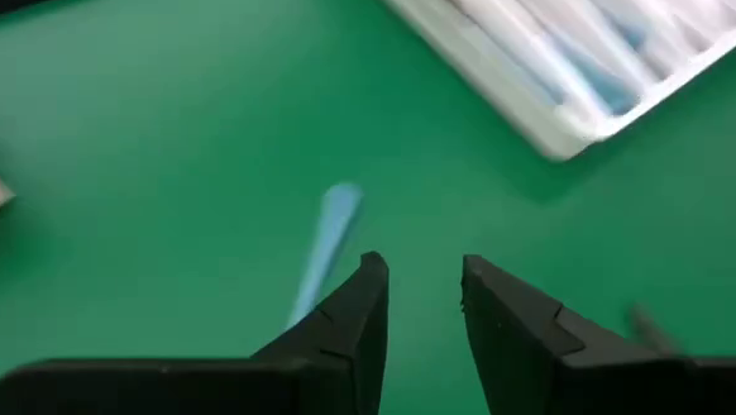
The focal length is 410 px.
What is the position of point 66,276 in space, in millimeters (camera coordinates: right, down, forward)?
(-182, 42, 252)

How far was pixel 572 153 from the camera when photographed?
10.88 inches

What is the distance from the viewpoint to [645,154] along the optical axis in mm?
313

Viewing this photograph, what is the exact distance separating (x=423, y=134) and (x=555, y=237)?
0.396 feet

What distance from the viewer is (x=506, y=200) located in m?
0.29

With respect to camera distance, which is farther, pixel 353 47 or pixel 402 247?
pixel 353 47

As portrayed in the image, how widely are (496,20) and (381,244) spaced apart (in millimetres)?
214

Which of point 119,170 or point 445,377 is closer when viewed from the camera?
point 445,377

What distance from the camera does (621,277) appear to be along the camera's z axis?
0.879 ft

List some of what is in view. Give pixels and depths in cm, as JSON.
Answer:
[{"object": "handle", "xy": [326, 232], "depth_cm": 27.2}]

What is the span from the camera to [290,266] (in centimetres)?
26.2

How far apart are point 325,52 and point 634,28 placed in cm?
27.8

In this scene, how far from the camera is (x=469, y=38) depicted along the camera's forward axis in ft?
1.02

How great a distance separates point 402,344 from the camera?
24.4 centimetres

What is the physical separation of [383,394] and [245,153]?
18.5 cm

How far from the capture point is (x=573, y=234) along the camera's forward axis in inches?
11.01

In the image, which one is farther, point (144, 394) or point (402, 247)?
point (402, 247)

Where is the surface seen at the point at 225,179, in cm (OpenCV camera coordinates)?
(-9.8, -2.0, 28.6)
